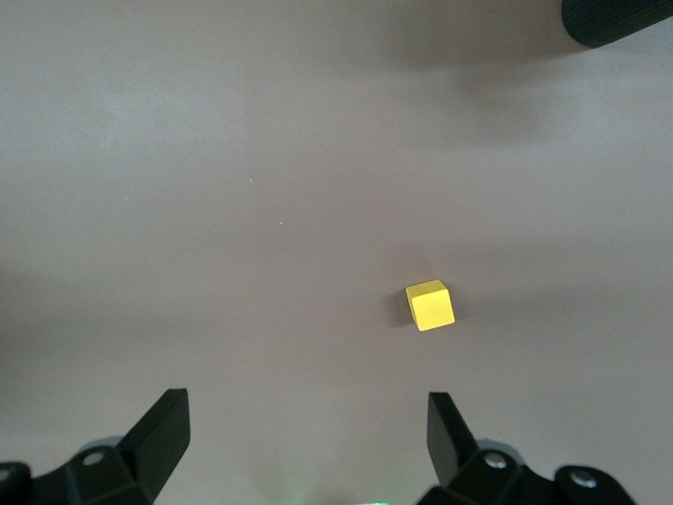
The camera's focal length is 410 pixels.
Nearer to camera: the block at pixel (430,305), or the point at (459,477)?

the point at (459,477)

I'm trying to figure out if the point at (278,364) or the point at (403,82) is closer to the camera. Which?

the point at (403,82)

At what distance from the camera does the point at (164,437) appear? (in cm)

12.8 cm

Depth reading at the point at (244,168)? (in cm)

53.8 cm

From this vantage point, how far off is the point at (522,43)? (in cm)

50.3 cm

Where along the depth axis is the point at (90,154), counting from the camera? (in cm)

53.4 cm

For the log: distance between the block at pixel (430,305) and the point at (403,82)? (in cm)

28.6 cm

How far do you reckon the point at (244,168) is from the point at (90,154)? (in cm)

20.4 cm

